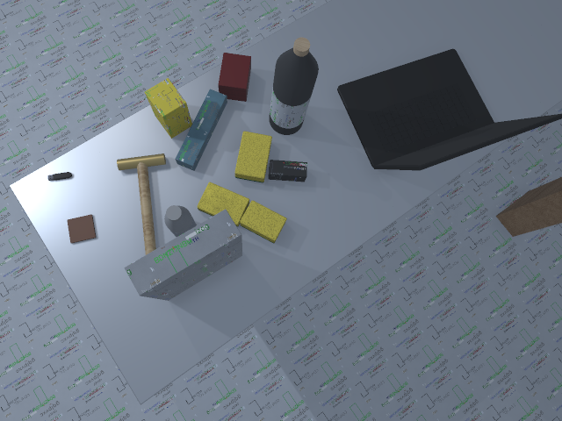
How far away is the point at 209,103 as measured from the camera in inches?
40.89

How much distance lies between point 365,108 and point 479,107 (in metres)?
0.302

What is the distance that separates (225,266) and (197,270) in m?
0.186

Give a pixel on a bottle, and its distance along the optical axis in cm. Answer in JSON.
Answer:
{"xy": [178, 220], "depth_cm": 84.6}

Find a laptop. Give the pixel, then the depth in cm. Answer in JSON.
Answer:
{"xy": [425, 114], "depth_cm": 110.8}

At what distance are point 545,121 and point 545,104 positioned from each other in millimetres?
317

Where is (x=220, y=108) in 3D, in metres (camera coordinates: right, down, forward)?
(-0.149, -0.251, 1.041)

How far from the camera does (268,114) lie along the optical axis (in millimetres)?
1086

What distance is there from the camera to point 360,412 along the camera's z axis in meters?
1.695

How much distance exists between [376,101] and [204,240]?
2.079ft

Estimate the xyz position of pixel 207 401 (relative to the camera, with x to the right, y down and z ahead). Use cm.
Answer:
(-28.8, 74.7, 165.6)

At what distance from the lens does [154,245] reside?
966 mm

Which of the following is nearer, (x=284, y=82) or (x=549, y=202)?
(x=284, y=82)

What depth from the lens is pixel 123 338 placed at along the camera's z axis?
0.930 meters

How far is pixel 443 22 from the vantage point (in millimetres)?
1196

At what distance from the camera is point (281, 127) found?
104.0cm

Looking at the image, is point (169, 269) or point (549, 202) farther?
point (549, 202)

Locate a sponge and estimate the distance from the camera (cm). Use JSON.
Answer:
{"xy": [262, 221], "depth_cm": 97.7}

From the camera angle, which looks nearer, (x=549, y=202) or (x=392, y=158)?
(x=392, y=158)

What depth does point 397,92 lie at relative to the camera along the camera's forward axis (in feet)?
3.668
